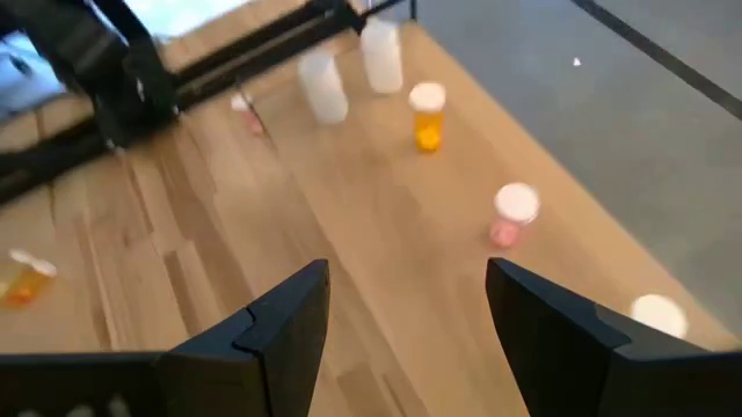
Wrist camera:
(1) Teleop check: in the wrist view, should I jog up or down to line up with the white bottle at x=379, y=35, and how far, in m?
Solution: up: 0.082
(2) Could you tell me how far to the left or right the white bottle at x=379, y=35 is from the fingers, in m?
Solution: left: 0.010
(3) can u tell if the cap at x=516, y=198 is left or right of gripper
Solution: right
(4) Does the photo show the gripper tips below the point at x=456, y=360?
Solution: no
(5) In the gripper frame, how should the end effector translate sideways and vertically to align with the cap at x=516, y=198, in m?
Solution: right: 0.076; down: 0.022
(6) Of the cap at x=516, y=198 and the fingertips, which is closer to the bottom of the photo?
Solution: the fingertips
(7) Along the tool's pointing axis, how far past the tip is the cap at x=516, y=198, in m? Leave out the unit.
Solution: 0.129
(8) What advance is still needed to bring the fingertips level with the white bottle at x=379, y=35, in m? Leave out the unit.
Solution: 0.254
